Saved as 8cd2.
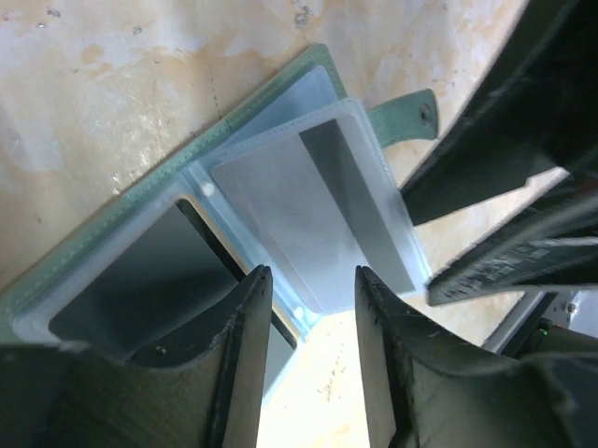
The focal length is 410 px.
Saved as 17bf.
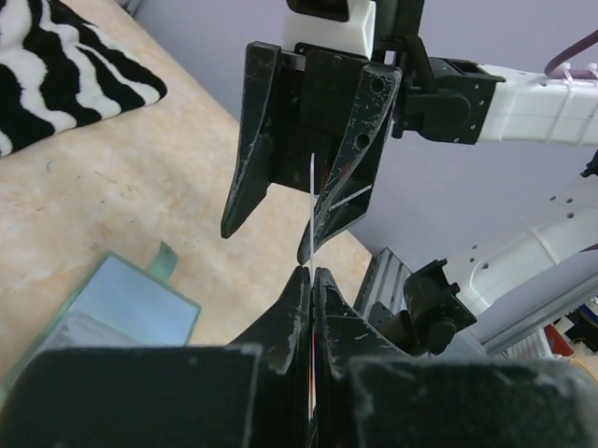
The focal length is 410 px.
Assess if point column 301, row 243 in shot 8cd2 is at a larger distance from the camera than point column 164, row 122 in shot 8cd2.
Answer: yes
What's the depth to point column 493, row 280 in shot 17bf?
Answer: Estimated at 45.4 centimetres.
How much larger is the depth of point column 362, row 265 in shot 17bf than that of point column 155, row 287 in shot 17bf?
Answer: It's 34.7 centimetres deeper.
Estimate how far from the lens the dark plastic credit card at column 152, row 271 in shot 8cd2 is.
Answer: Approximately 12.6 centimetres.
